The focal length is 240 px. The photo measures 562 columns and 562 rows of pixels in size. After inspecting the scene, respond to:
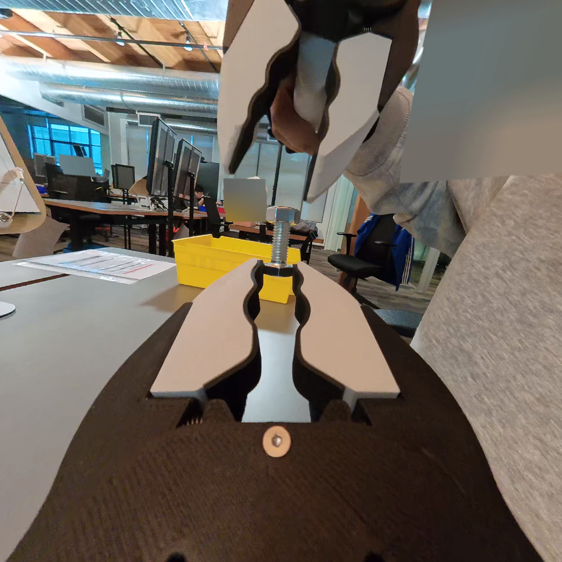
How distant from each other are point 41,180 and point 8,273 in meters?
4.736

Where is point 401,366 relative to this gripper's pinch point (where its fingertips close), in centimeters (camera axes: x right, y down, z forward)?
(3.7, 3.5, -7.4)

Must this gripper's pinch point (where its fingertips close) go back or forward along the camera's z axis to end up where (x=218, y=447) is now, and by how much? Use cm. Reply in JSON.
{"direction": "back", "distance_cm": 9.5}

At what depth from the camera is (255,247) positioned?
0.695 metres

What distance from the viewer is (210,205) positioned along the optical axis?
11.762 ft

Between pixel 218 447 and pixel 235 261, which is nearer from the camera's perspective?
pixel 218 447

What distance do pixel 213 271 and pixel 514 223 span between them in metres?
0.487

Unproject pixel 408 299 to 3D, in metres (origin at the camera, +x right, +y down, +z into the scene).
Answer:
(1.788, 0.264, 3.300)

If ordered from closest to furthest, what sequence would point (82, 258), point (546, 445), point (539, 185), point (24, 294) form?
point (546, 445)
point (539, 185)
point (24, 294)
point (82, 258)

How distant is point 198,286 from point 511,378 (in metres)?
0.534

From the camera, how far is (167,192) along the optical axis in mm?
1237

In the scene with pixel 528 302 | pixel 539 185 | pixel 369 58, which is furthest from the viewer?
pixel 539 185

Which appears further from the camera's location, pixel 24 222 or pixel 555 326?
pixel 24 222

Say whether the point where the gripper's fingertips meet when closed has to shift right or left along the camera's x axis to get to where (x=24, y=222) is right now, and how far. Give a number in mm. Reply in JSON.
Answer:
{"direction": "left", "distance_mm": 377}

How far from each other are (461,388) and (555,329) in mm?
76

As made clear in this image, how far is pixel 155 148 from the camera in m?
1.015

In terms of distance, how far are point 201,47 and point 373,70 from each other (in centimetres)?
458.1

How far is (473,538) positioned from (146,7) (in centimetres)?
365.7

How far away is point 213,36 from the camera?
3.366 metres

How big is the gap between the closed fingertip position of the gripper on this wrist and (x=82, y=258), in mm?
745

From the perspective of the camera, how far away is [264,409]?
9.79 inches

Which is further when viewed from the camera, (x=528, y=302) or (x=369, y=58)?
(x=528, y=302)

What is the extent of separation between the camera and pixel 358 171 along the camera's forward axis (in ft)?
0.894

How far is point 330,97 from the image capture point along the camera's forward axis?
130 mm

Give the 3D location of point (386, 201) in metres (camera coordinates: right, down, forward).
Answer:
(0.140, -0.106, 0.313)

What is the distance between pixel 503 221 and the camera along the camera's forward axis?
22.2cm

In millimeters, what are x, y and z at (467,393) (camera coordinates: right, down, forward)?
(151, 91, 191)
